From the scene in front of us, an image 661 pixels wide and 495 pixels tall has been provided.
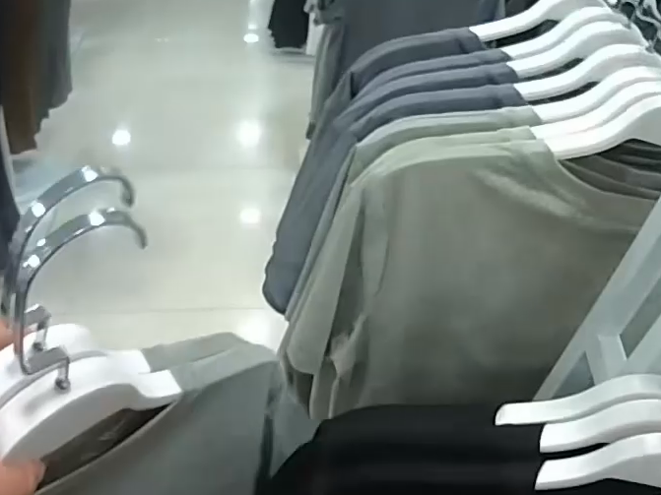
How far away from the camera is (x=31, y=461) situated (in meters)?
0.237

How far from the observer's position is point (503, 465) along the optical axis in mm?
397

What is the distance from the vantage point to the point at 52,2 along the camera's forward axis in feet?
6.144

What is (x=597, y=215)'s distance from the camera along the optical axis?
450 mm

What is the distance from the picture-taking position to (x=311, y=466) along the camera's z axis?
0.460 m

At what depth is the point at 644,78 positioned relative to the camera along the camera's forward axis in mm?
427

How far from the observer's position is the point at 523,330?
55.6 centimetres

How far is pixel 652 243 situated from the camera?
41.3 centimetres
